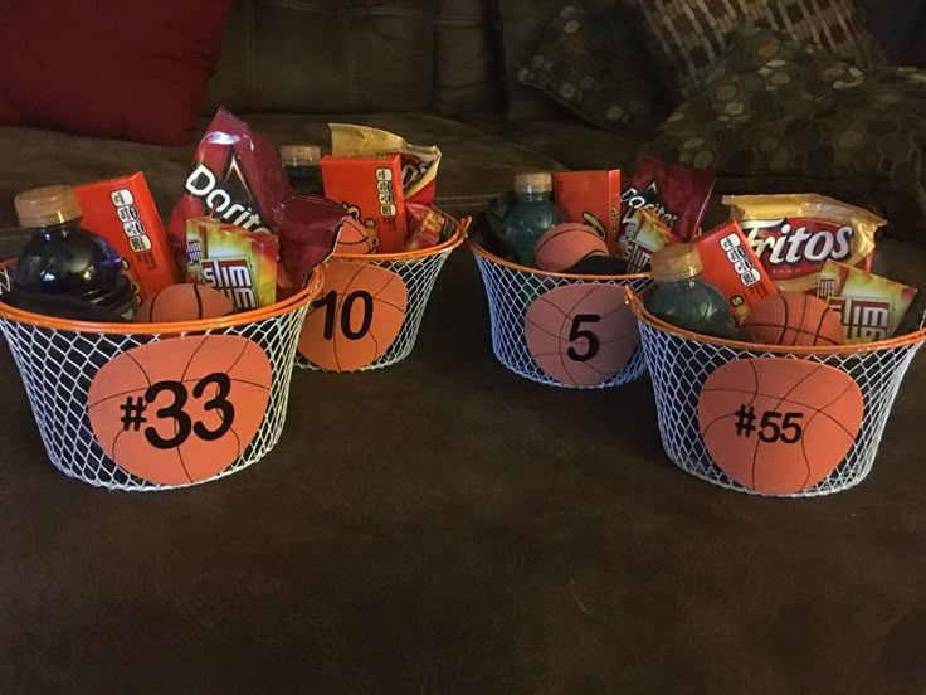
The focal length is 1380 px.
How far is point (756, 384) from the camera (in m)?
0.93
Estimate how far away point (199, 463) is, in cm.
97.2
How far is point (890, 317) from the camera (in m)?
0.98
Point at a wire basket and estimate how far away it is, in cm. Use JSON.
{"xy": [563, 324], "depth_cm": 110.2}
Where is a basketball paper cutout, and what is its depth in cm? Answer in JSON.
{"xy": [180, 406], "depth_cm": 94.0}
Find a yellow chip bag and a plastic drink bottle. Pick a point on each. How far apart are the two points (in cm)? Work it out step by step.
Yellow chip bag: at (804, 234), depth ≈ 106.2 cm
Plastic drink bottle: at (68, 253), depth ≈ 95.9 cm
Offset across the image ≈ 53.9 cm
Depth offset = 106.2 - 95.9 = 10.3 cm
Total distance = √(offset across the image² + depth offset²) = √(53.9² + 10.3²) = 54.9 cm
